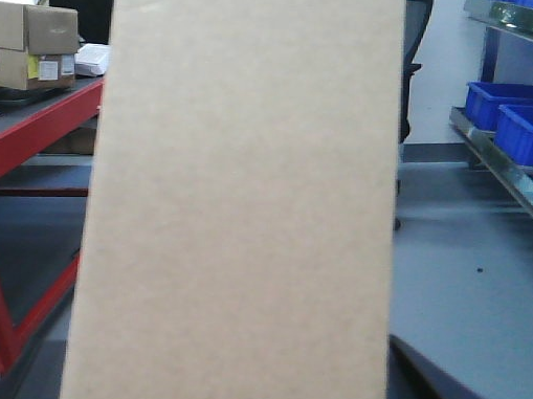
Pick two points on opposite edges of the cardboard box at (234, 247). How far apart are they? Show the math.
Actual span ≈ 4.8 cm
Edge pixels: (83, 240), (391, 255)
Span in the image = √((391 - 83)² + (255 - 240)²) = 308 px
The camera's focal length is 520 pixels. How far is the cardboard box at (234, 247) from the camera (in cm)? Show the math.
Distance = focal length · actual span / span in the image = 520 · 4.8 / 308 = 8.1 cm
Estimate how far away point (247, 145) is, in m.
0.085
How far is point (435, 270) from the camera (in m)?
1.798
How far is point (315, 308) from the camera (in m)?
0.078
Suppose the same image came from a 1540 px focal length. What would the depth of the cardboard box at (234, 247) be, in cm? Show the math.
Distance = focal length · actual span / span in the image = 1540 · 4.8 / 308 = 24.0 cm
